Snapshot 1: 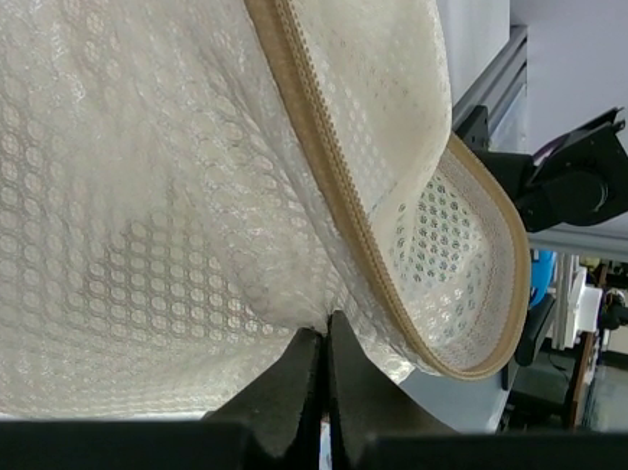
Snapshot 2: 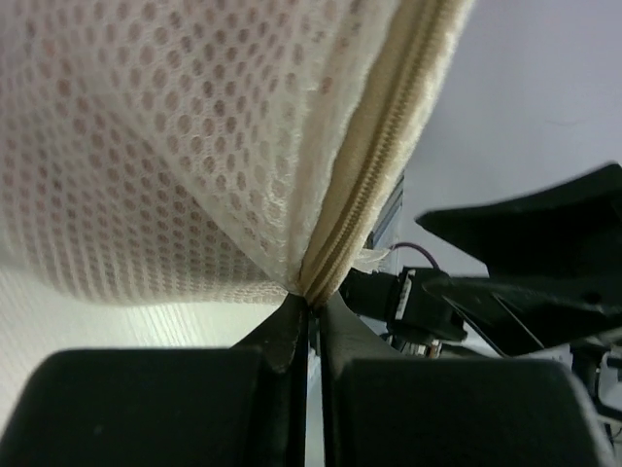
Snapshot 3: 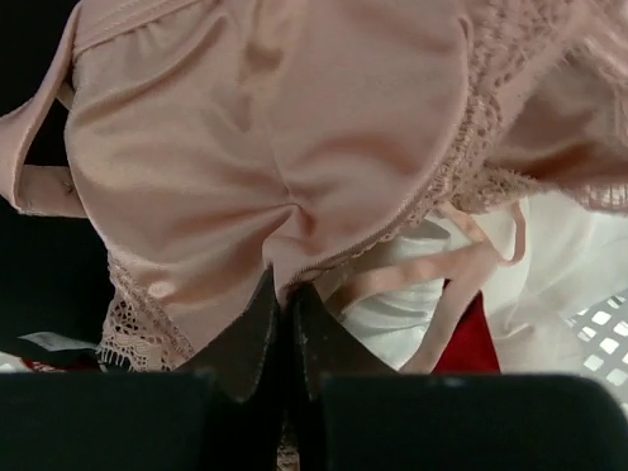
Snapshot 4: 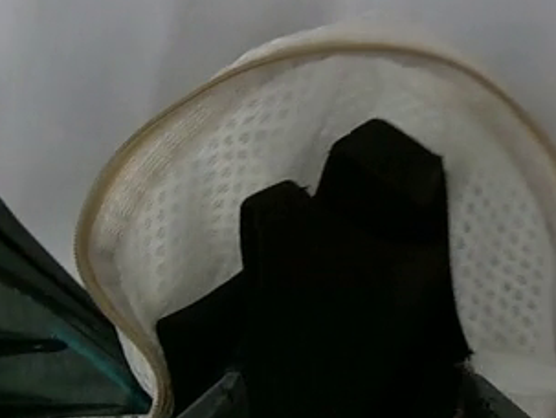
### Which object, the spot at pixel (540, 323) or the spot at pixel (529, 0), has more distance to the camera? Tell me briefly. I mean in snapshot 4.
My answer is the spot at pixel (529, 0).

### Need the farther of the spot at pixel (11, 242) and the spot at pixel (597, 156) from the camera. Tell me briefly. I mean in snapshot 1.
The spot at pixel (597, 156) is the farther one.

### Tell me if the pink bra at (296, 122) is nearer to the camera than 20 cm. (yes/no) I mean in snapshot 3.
Yes

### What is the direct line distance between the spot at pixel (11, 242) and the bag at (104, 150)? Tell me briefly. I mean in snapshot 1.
About 3.3 cm apart.

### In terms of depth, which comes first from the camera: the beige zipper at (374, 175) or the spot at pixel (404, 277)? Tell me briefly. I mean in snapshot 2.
The beige zipper at (374, 175) is in front.

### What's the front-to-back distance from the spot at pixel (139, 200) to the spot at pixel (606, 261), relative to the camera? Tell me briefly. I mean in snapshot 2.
8.8 cm.

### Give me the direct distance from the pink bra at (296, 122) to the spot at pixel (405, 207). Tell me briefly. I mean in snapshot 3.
Roughly 3.7 cm in a straight line.

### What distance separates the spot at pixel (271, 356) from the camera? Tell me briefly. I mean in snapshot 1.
Around 15.0 cm.

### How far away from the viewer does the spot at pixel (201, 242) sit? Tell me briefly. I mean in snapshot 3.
13.6 cm from the camera.

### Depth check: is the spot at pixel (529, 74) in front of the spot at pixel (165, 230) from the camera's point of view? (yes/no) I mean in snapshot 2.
No

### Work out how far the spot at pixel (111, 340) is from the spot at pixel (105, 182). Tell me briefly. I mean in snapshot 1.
Estimated: 4.2 cm.

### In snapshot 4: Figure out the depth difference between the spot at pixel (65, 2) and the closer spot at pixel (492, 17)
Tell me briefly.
6.3 cm farther.

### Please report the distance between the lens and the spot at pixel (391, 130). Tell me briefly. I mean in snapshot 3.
12.2 cm.

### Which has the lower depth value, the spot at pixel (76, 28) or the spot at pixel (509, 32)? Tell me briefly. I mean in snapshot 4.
Should be the spot at pixel (509, 32).

